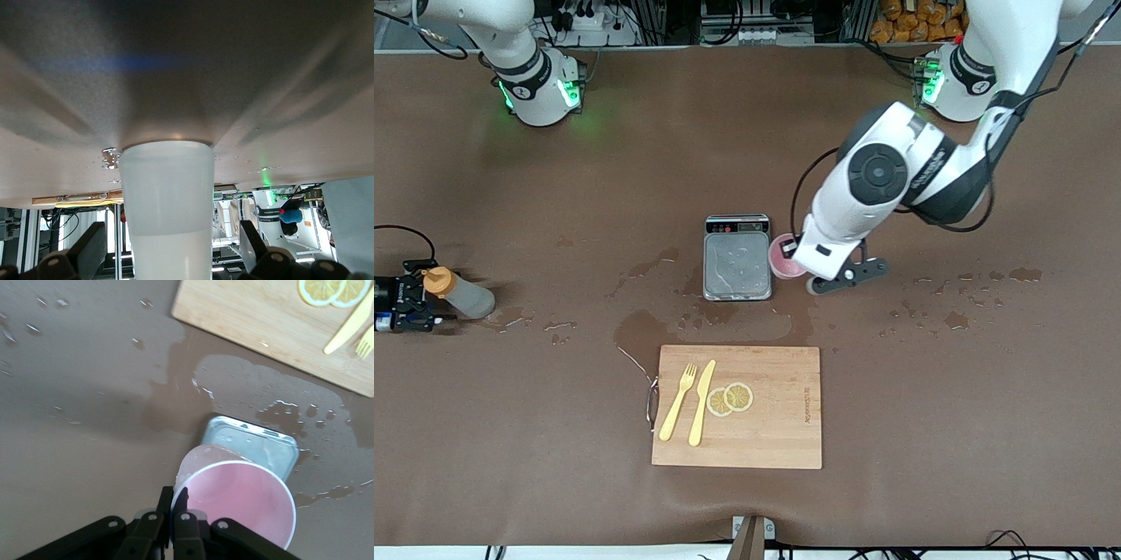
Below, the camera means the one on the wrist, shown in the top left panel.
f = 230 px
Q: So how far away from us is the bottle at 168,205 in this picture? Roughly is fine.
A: ~14 centimeters
